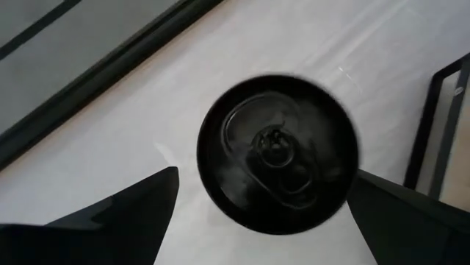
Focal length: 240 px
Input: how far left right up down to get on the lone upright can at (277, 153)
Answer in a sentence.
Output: That's 0.4 centimeters right and 2.2 centimeters up.
